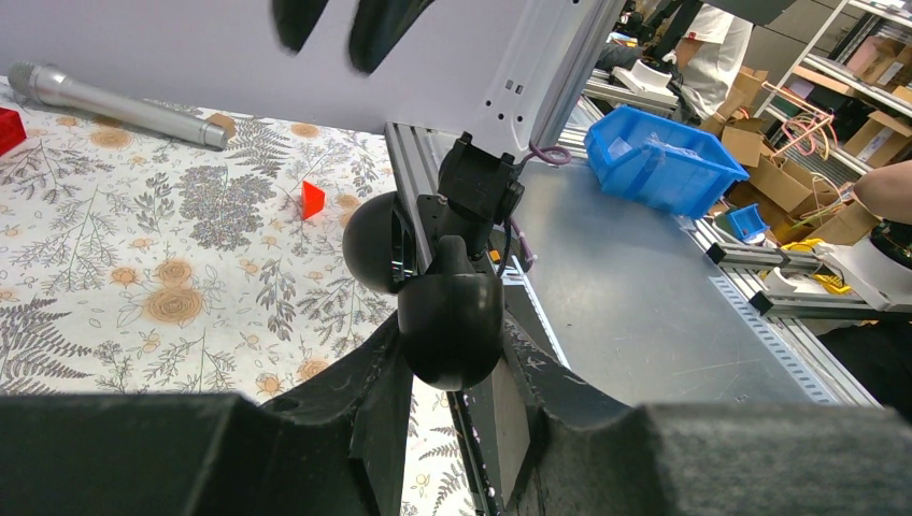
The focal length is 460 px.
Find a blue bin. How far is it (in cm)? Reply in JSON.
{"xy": [663, 166], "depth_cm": 77.2}
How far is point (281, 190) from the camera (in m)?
0.566
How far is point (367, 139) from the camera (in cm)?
71.8
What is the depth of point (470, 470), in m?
0.376
